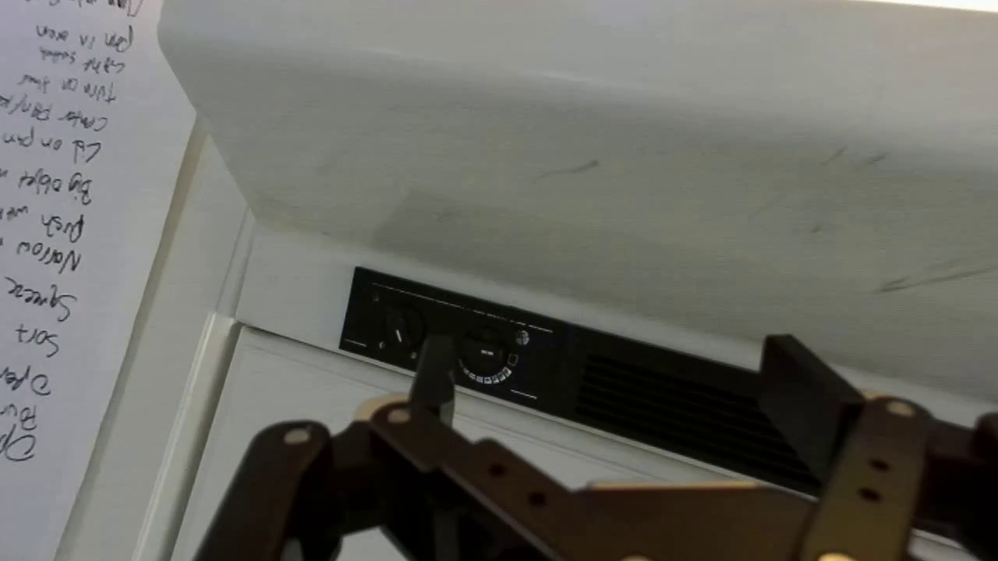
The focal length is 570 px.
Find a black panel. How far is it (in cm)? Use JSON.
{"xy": [558, 351], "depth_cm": 30.4}
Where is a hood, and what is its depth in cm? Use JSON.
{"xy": [585, 171], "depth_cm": 20.0}
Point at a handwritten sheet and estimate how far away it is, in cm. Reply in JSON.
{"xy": [47, 233], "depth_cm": 41.2}
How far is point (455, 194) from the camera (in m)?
0.244
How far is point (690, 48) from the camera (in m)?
0.165
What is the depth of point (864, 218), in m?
0.175
